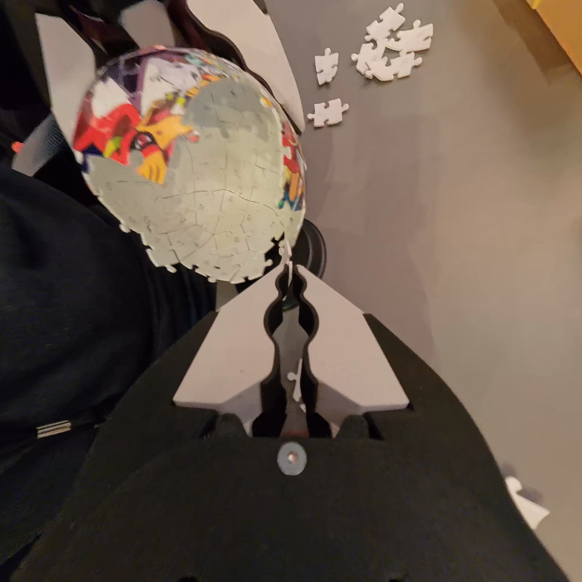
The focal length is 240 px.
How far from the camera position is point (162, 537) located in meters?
0.040

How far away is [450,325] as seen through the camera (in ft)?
0.500

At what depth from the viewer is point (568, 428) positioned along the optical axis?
12.0 cm

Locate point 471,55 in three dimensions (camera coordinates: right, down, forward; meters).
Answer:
(0.141, -0.184, 0.191)

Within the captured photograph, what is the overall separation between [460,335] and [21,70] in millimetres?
379

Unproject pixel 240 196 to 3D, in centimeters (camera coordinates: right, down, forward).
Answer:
(-2.4, -4.6, 11.8)

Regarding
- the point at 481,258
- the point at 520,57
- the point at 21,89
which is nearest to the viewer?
the point at 481,258

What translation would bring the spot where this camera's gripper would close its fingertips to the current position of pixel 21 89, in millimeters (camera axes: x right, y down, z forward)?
(-243, -166, 67)

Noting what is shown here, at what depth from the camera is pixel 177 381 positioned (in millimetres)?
69

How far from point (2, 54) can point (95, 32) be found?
0.335ft

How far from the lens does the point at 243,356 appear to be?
0.077 metres

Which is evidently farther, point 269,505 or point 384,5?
point 384,5

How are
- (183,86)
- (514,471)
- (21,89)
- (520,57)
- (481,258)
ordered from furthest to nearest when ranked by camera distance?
(21,89)
(520,57)
(481,258)
(514,471)
(183,86)

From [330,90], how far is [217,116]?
8.06 inches

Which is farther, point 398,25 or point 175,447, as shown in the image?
point 398,25

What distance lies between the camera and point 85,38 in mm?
128

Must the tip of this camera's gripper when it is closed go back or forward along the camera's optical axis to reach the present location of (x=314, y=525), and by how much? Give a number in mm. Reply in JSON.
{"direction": "back", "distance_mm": 111}

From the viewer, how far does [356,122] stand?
220 mm

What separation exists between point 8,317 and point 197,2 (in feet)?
0.722

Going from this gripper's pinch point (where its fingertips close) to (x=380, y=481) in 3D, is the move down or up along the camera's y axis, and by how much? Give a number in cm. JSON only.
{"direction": "down", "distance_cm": 5.1}

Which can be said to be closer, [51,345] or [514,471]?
[514,471]

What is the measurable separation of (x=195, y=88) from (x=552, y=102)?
0.729 ft

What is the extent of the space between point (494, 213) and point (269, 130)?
15.0 centimetres

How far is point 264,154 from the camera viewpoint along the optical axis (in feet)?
0.379

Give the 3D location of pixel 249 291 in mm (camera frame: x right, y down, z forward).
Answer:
(-18, 0, 107)

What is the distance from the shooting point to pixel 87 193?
36.8 centimetres

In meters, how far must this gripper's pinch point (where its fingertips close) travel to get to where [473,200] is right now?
0.132
